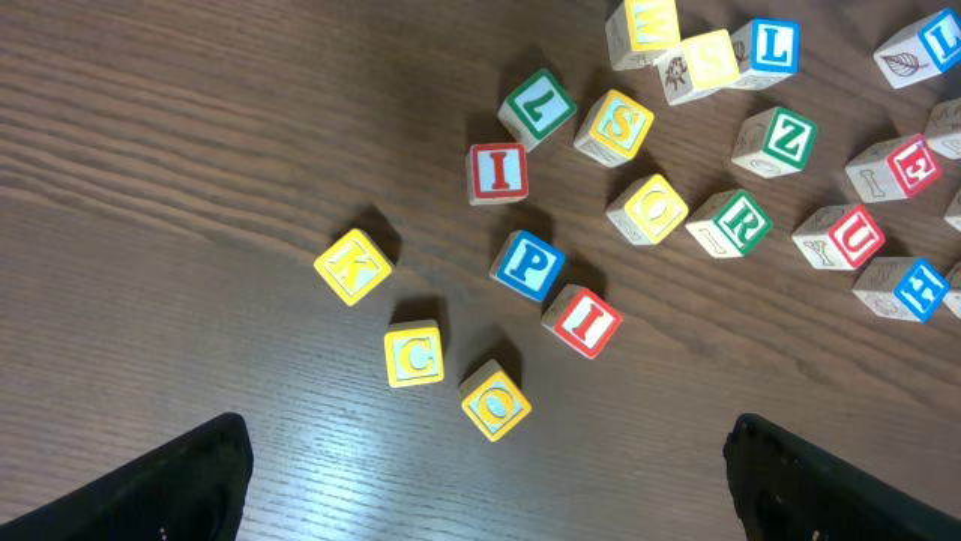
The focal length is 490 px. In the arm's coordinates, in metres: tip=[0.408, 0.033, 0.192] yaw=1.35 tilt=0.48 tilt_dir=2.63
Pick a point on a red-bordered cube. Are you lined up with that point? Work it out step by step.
Red-bordered cube: at (581, 320)
Spot straight below the gripper: (435, 334)
Error right in the picture ≈ 0.080 m
Error up in the picture ≈ 0.007 m
Picture right, in the arm's axes = (cos(yaw), sin(yaw)) = (cos(1.35), sin(1.35)) = (0.219, 0.976)
Picture up, in the arm's axes = (-sin(yaw), cos(yaw)) = (-0.976, 0.219)
Move = error right × picture right + error up × picture up = 0.080 × (0.219, 0.976) + 0.007 × (-0.976, 0.219) = (0.011, 0.080) m
Target = tip + move = (0.408, 0.033) + (0.011, 0.080) = (0.419, 0.113) m
Length of the move = √(0.011² + 0.080²) = 0.081 m
Lined up (within 0.02 m)? 0.081 ≥ 0.02, so no
